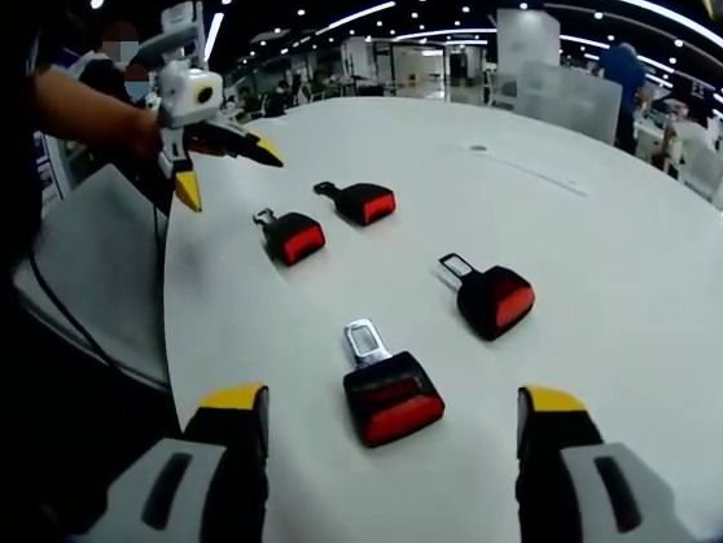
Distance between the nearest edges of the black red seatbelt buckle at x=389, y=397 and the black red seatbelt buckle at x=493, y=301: 59 mm
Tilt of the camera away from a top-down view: 48 deg
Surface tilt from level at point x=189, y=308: 0 deg
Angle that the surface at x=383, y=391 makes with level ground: 2 deg
